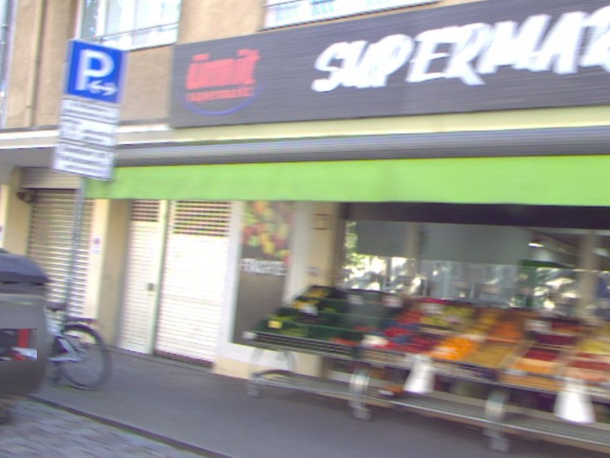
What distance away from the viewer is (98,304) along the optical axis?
1250 centimetres

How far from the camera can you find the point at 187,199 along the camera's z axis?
739 cm

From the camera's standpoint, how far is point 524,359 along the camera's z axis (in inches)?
249

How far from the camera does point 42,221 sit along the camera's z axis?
14871 mm

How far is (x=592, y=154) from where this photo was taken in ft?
14.7

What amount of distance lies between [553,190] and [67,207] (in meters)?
11.4

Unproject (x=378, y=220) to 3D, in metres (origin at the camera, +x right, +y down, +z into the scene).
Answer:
(0.93, -0.11, 8.76)

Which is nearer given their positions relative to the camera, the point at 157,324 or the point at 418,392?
the point at 418,392

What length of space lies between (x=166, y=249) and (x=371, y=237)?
3.97 metres

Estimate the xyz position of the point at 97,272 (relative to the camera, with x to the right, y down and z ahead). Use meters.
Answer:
(-3.43, 0.75, 12.60)

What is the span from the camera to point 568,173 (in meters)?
4.59

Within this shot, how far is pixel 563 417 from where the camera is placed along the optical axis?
5474mm

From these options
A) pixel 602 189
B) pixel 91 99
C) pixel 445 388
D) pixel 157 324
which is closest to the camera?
pixel 602 189

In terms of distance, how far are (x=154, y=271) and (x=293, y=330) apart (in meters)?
4.55

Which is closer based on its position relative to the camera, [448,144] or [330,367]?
[448,144]

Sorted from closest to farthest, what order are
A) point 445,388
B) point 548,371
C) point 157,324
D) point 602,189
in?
point 602,189 < point 548,371 < point 445,388 < point 157,324

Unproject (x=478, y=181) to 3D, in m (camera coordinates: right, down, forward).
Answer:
(1.29, -0.35, 5.08)

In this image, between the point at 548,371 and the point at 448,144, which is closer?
the point at 448,144

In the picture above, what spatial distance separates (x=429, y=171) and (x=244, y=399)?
4.09 m

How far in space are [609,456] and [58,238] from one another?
1125 cm

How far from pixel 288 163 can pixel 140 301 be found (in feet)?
21.7

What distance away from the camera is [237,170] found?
273 inches

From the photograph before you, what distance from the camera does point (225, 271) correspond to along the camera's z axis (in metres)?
10.4
